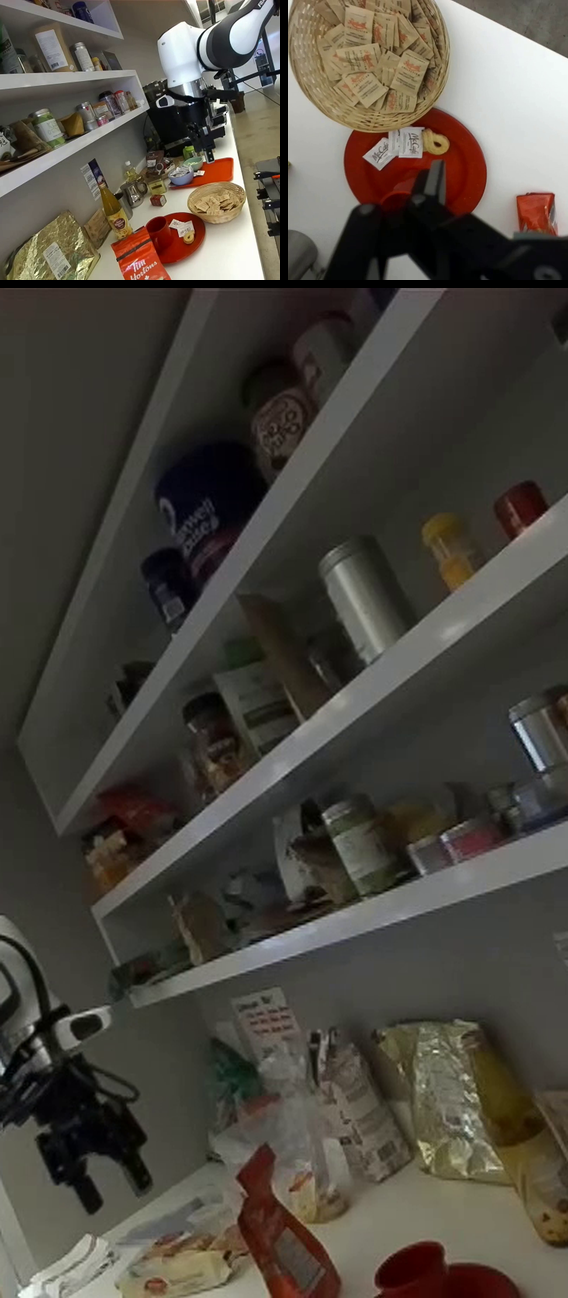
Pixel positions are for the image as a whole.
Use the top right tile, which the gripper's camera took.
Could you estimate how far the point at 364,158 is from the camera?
1.747 ft

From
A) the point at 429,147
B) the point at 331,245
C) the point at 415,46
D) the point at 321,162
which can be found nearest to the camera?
the point at 415,46

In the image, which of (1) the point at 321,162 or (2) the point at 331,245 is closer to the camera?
(1) the point at 321,162

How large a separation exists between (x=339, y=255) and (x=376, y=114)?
1.239 ft

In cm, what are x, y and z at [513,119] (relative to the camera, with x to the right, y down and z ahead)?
(14.2, -3.5, 45.9)

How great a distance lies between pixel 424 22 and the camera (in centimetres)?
40.8

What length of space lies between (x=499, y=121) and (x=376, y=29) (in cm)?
23.4

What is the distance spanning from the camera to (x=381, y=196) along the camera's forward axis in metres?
0.558

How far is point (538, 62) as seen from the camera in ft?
1.371

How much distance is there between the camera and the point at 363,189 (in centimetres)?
55.7

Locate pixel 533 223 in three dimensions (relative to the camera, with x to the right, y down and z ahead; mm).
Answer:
(170, 135, 445)

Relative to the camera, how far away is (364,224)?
4.08 inches

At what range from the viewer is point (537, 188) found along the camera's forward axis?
49.9 centimetres

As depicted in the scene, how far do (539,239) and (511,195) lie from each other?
444mm

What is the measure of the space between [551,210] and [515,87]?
21.4 centimetres

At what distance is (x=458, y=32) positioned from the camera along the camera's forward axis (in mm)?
429

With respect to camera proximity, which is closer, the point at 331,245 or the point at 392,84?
the point at 392,84
